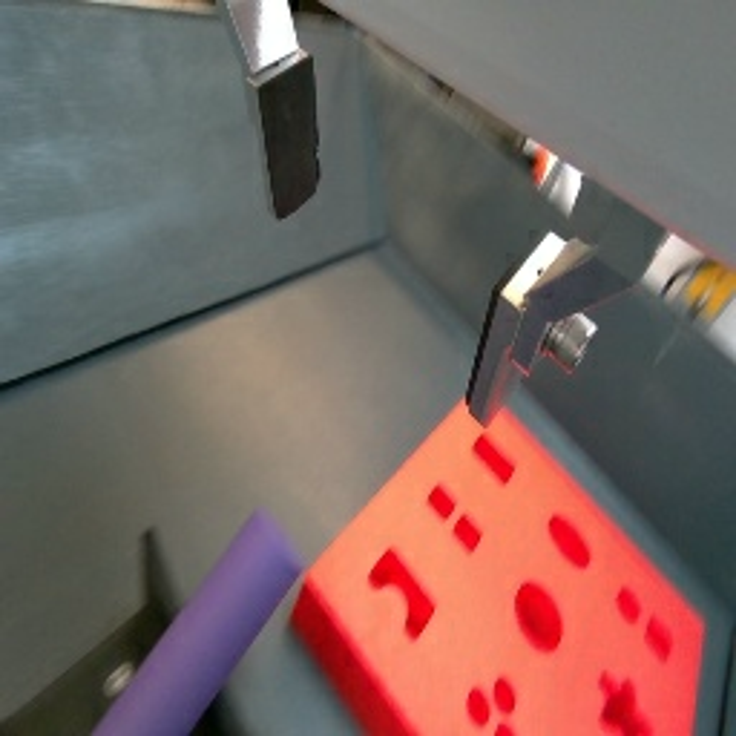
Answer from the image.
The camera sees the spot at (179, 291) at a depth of 41 centimetres.
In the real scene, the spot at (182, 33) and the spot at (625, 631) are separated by 54 centimetres, point to point.
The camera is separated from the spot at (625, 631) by 33 centimetres.
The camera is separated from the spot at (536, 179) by 50 centimetres.
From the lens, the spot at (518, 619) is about 33 centimetres away.
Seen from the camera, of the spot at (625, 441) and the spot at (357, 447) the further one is the spot at (625, 441).
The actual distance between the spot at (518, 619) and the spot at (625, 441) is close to 23 centimetres.
